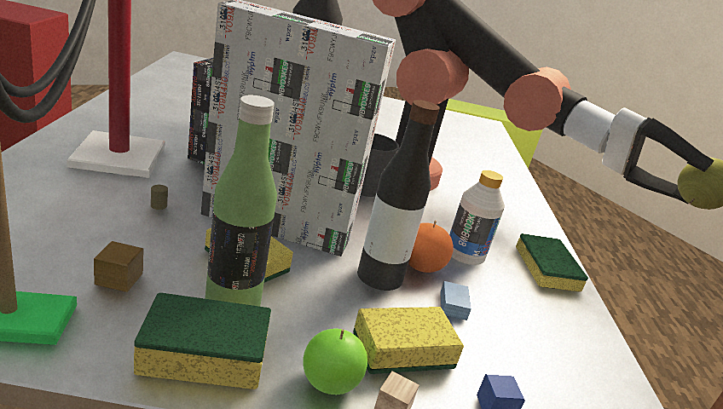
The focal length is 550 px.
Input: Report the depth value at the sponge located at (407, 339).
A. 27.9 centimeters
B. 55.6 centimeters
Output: B. 55.6 centimeters
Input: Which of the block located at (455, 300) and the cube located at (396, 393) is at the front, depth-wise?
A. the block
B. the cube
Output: B. the cube
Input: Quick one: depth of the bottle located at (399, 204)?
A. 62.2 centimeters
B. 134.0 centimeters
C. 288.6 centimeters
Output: A. 62.2 centimeters
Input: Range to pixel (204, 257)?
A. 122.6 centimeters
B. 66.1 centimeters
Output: B. 66.1 centimeters
